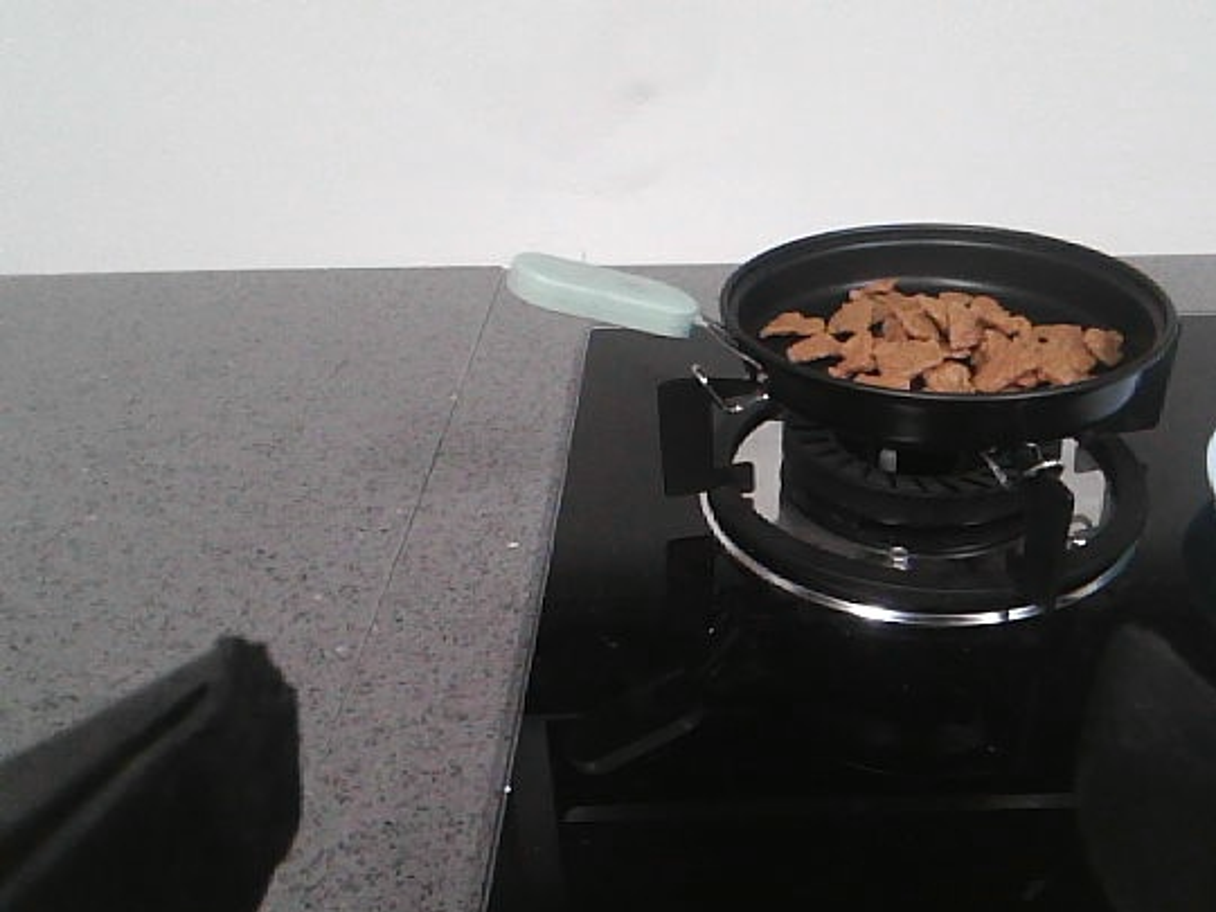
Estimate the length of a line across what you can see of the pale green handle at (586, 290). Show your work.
Physical span ≈ 6.5 cm
Opposite edges: (507, 273), (698, 316)
Span in pixels = √((698 − 507)² + (316 − 273)²) = 196 px
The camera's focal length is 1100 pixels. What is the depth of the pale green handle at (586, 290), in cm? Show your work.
Depth = focal length × physical span ÷ span in pixels = 1100 × 6.5 ÷ 196 = 36.5 cm
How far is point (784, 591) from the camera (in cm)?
39.9
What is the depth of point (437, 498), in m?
0.467
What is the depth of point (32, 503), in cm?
46.8
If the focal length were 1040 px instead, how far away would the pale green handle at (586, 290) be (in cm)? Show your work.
Depth = focal length × physical span ÷ span in pixels = 1040 × 6.5 ÷ 196 = 34.5 cm
